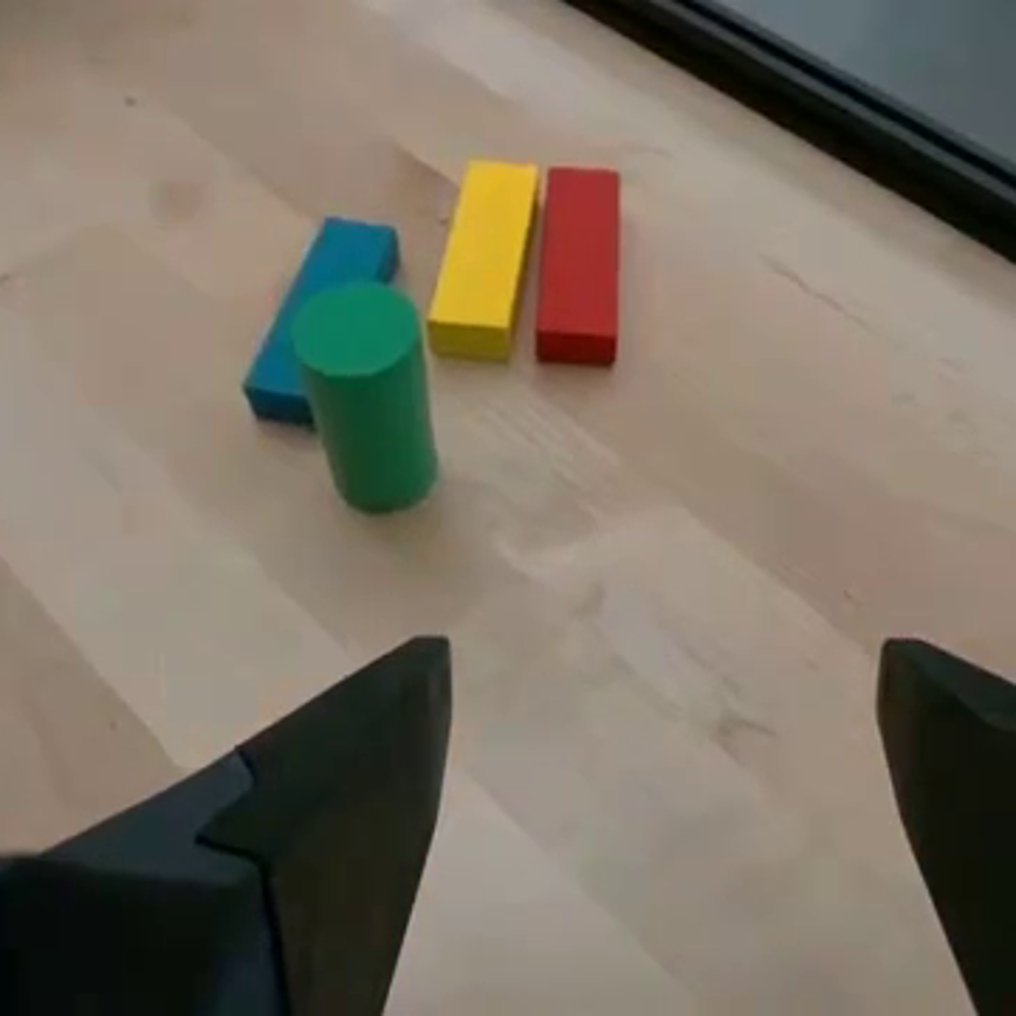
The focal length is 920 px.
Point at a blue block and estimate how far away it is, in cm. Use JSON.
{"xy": [351, 255], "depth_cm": 28.8}
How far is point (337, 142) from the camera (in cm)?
33.6
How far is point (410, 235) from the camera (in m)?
0.313
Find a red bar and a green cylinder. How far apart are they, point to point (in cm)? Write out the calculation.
Red bar: at (582, 210), depth ≈ 30.1 cm
Green cylinder: at (357, 328), depth ≈ 21.3 cm
Offset across the image ≈ 7.7 cm
Depth offset = 30.1 − 21.3 = 8.8 cm
Straight-line distance = √(offset across the image² + depth offset²) = √(7.7² + 8.8²) = 11.7 cm
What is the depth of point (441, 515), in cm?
25.7
